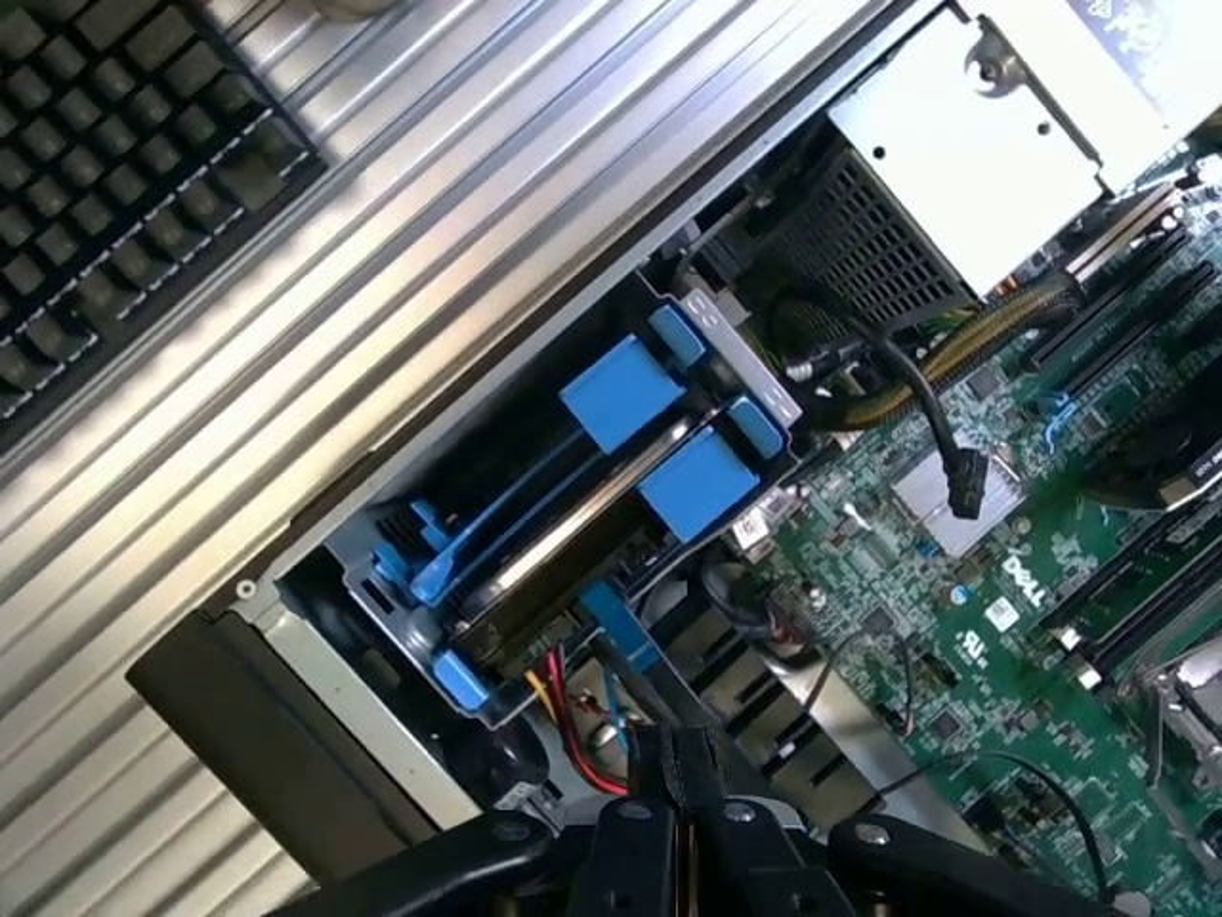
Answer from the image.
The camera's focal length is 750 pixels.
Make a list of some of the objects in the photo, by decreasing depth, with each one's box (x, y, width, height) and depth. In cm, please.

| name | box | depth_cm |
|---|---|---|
| green motherboard | [754, 285, 468, 632] | 34.8 |
| black keyboard | [0, 0, 325, 455] | 31.4 |
| black power connector cable | [779, 283, 210, 237] | 26.1 |

